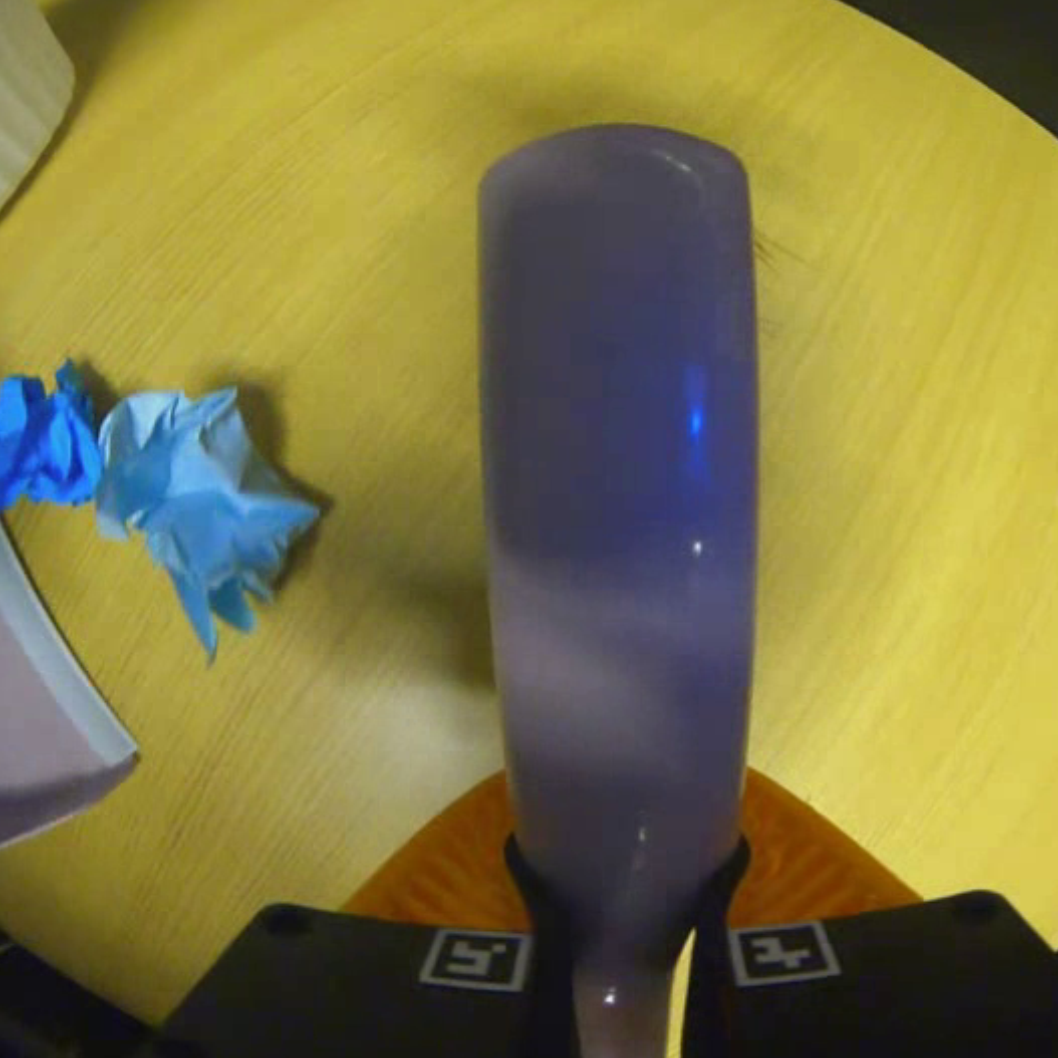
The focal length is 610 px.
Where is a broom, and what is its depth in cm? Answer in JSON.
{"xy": [619, 518], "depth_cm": 7.9}
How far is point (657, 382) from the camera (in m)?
0.075
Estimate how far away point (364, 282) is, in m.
0.172
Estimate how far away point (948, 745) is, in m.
0.210
